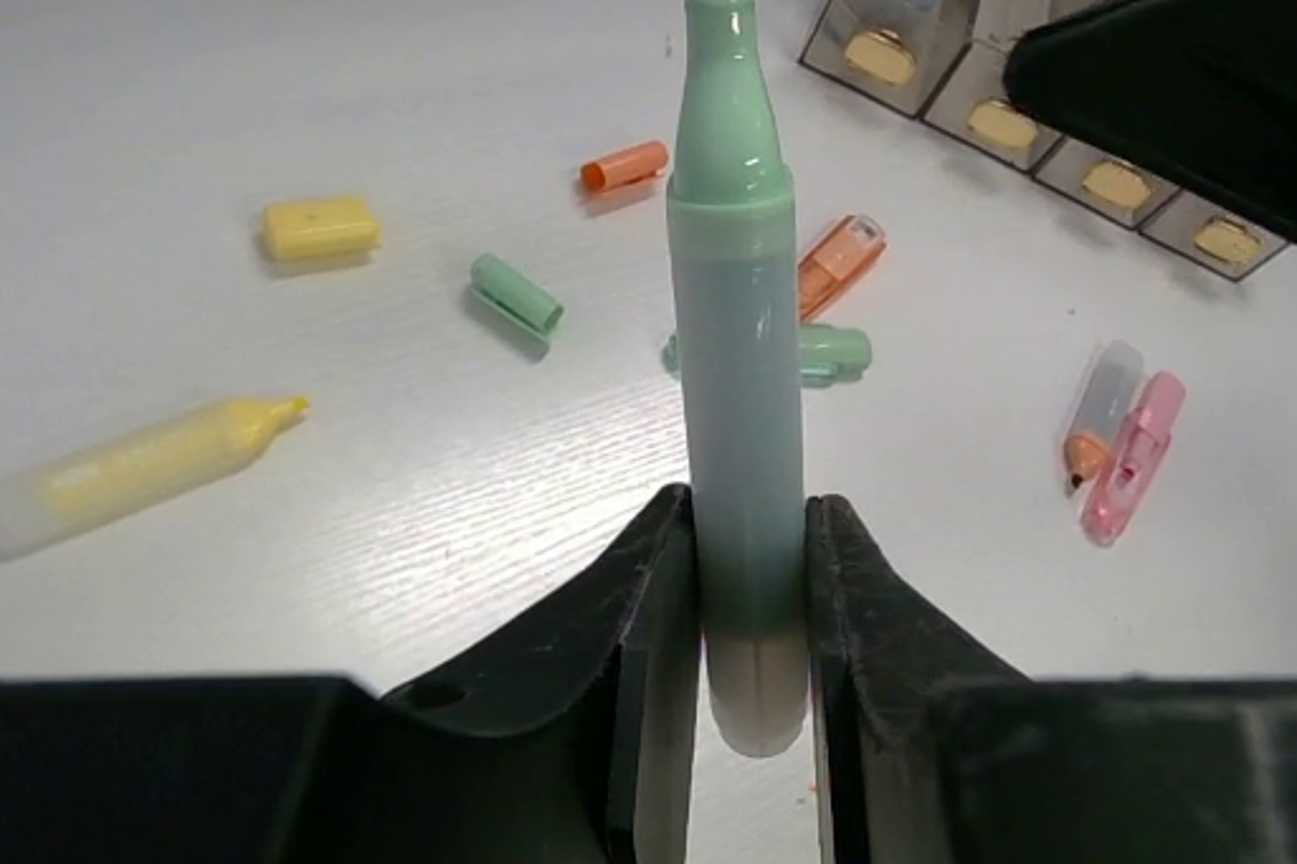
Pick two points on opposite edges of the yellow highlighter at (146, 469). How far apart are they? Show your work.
Actual size ≈ 2.4 cm
Endpoints: (134, 435), (158, 501)
Size in the image = √((158 − 134)² + (501 − 435)²) = 70 px
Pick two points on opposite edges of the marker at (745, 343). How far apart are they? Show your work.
Actual size ≈ 1.3 cm
Endpoints: (679, 346), (798, 342)
Size in the image = √((798 − 679)² + (346 − 342)²) = 119 px
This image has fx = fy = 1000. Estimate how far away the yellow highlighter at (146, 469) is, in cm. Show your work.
Depth = focal length × actual size / size in the image = 1000 × 2.4 / 70 = 34.3 cm
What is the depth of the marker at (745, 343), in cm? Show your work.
Depth = focal length × actual size / size in the image = 1000 × 1.3 / 119 = 10.9 cm
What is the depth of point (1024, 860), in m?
0.031
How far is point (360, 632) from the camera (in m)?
0.349
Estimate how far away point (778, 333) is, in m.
0.108
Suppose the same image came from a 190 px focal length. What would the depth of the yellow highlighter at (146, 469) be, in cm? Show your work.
Depth = focal length × actual size / size in the image = 190 × 2.4 / 70 = 6.5 cm
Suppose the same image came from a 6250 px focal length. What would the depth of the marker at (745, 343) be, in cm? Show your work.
Depth = focal length × actual size / size in the image = 6250 × 1.3 / 119 = 68.3 cm
